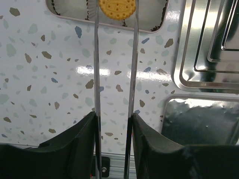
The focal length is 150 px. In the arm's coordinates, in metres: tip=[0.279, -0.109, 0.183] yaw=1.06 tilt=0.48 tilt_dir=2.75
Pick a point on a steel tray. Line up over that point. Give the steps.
Steel tray: at (194, 76)
Going straight down, the gripper lands at: (122, 73)
Offset right in the picture ~ 0.152 m
Offset up in the picture ~ -0.004 m
Picture right, in the arm's axes = (cos(yaw), sin(yaw)) = (cos(1.06), sin(1.06)) = (0.489, 0.872)
Picture up, in the arm's axes = (-sin(yaw), cos(yaw)) = (-0.872, 0.489)
Move = offset right * picture right + offset up * picture up = 0.152 * (0.489, 0.872) + (-0.004) * (-0.872, 0.489) = (0.078, 0.131) m
Goal = tip + move = (0.279, -0.109) + (0.078, 0.131) = (0.357, 0.022) m
Distance to move = sqrt(0.078**2 + 0.131**2) = 0.152 m
Lined up already (within 0.02 m)? 0.152 >= 0.02, so no
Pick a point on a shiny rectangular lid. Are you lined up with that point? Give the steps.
Shiny rectangular lid: at (201, 119)
Going straight down, the gripper lands at: (122, 73)
Offset right in the picture ~ 0.188 m
Offset up in the picture ~ -0.109 m
Picture right, in the arm's axes = (cos(yaw), sin(yaw)) = (cos(1.06), sin(1.06)) = (0.489, 0.872)
Picture up, in the arm's axes = (-sin(yaw), cos(yaw)) = (-0.872, 0.489)
Move = offset right * picture right + offset up * picture up = 0.188 * (0.489, 0.872) + (-0.109) * (-0.872, 0.489) = (0.187, 0.111) m
Goal = tip + move = (0.279, -0.109) + (0.187, 0.111) = (0.466, 0.002) m
Distance to move = sqrt(0.187**2 + 0.111**2) = 0.217 m
Lined up (within 0.02 m)? 0.217 >= 0.02, so no
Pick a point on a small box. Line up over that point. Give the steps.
Small box: at (71, 15)
Going straight down, the gripper lands at: (122, 73)
Offset right in the picture ~ -0.090 m
Offset up in the picture ~ 0.107 m
Picture right, in the arm's axes = (cos(yaw), sin(yaw)) = (cos(1.06), sin(1.06)) = (0.489, 0.872)
Picture up, in the arm's axes = (-sin(yaw), cos(yaw)) = (-0.872, 0.489)
Move = offset right * picture right + offset up * picture up = -0.090 * (0.489, 0.872) + 0.107 * (-0.872, 0.489) = (-0.137, -0.026) m
Goal = tip + move = (0.279, -0.109) + (-0.137, -0.026) = (0.142, -0.135) m
Distance to move = sqrt((-0.137)**2 + (-0.026)**2) = 0.139 m
Lined up already (within 0.02 m)? 0.139 >= 0.02, so no
